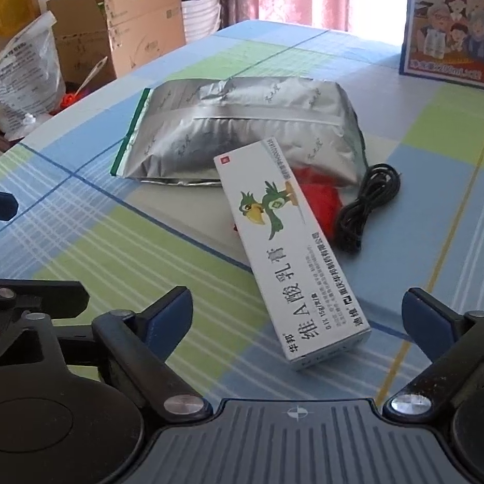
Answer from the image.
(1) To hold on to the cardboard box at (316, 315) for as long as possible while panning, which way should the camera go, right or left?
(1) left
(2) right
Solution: 2
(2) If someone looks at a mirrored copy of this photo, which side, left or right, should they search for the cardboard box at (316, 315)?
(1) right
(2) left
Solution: 2
